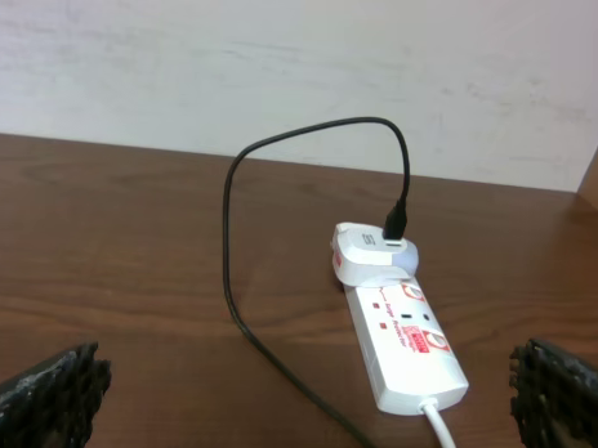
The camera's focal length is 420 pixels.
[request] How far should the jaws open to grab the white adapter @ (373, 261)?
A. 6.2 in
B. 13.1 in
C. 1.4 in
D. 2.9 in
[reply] D.
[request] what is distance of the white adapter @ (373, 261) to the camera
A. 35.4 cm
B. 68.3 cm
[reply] A.
